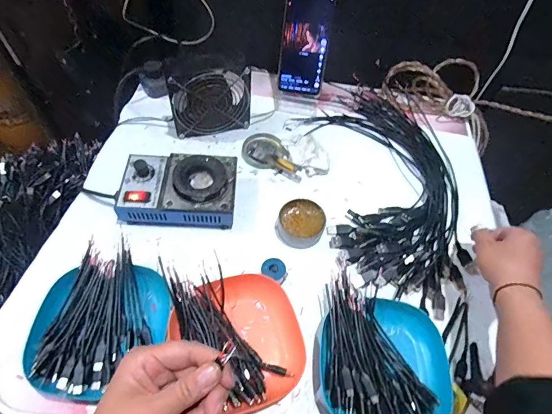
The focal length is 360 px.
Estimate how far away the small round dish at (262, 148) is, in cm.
57.8
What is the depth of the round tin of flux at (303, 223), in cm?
49.6
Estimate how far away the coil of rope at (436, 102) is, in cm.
64.4
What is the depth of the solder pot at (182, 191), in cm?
49.6
